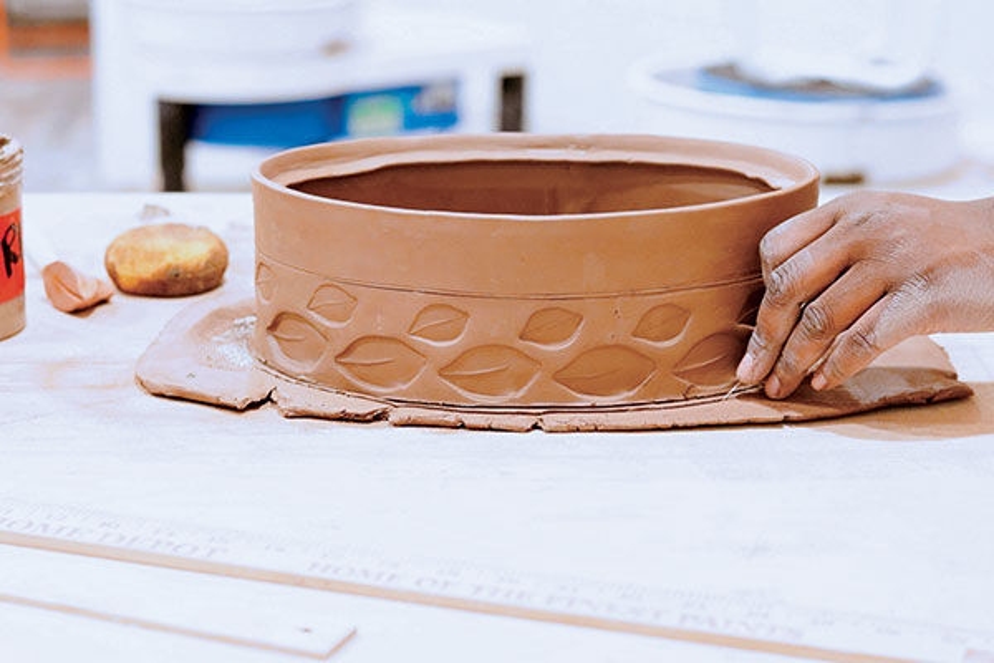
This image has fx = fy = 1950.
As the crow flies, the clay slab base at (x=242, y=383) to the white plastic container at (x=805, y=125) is 95 centimetres.
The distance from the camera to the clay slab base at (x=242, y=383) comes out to 109 centimetres.
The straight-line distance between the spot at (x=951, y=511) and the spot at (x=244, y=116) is 151 centimetres.
